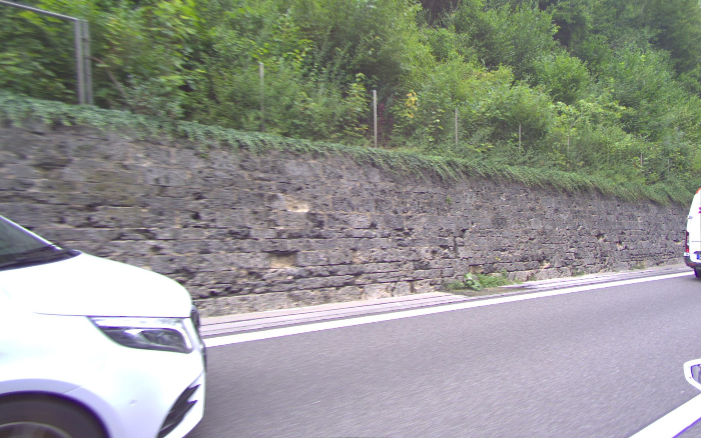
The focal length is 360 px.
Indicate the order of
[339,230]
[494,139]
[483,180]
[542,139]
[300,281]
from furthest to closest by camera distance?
[542,139] → [494,139] → [483,180] → [339,230] → [300,281]

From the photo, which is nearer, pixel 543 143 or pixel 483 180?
pixel 483 180

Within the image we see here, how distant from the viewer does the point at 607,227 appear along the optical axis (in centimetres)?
1190

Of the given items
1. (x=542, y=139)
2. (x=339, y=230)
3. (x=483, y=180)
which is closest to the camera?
(x=339, y=230)

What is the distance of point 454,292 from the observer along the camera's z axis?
7.23 meters

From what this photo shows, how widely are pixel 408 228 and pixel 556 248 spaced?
5.26 meters

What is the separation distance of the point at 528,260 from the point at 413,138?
13.9 feet

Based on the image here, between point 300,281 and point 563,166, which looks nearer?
point 300,281

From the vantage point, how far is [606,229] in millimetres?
11848

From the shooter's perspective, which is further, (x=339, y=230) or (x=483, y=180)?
(x=483, y=180)

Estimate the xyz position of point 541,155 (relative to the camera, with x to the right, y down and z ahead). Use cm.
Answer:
(573, -193, 1092)

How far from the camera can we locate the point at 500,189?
9444 mm

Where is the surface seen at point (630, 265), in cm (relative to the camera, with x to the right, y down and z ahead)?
(922, 141, 1193)

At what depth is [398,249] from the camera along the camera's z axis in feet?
23.8

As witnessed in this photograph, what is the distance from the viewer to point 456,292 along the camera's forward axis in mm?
7239

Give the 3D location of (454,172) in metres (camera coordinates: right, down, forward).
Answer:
(2.47, -1.16, 8.75)

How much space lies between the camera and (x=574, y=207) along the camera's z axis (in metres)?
11.1

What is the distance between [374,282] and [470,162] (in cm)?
423

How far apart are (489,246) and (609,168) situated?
780cm

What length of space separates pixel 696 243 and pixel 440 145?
7.03m

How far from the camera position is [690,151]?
18696 millimetres

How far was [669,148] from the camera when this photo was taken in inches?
644

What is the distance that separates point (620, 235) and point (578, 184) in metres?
2.49
